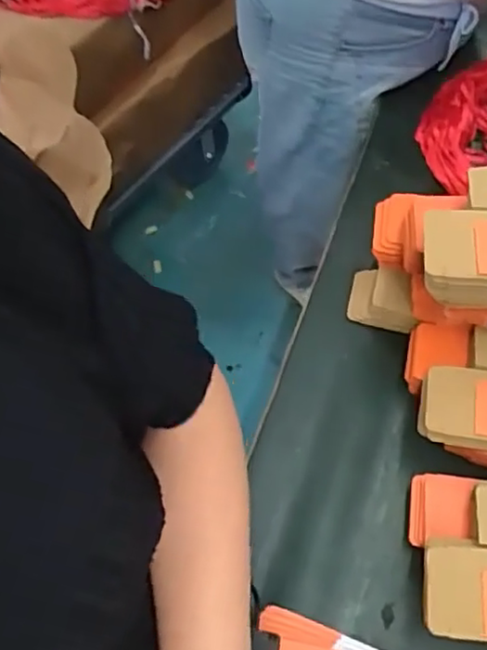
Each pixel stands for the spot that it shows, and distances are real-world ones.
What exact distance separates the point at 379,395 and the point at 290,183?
1.650 ft

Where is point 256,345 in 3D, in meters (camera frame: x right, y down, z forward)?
(0.031, 0.048, 1.488)

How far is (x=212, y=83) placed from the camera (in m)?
1.384

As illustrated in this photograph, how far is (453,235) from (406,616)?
1.083 ft

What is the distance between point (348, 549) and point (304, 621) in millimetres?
71

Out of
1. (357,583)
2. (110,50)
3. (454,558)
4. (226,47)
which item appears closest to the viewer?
(454,558)

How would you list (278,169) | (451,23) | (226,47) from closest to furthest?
(451,23), (278,169), (226,47)

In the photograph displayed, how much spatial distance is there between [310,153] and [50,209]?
692 mm

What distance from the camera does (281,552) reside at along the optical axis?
23.00 inches

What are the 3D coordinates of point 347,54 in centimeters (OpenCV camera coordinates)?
(12.8, -33.4, 75.2)

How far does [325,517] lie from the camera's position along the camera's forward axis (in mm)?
595

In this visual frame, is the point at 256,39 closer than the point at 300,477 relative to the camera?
No

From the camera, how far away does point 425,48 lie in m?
0.747

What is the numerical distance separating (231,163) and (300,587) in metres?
1.472

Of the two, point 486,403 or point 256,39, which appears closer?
point 486,403

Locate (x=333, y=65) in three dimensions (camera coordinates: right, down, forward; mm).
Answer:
(113, -326, 766)

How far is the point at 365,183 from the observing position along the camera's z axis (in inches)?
28.93

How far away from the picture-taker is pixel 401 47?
74.2 cm

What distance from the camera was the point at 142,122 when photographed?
1306 mm

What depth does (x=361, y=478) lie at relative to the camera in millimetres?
610

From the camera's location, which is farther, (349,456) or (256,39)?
(256,39)

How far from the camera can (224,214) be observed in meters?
1.673

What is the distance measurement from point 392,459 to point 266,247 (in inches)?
32.39
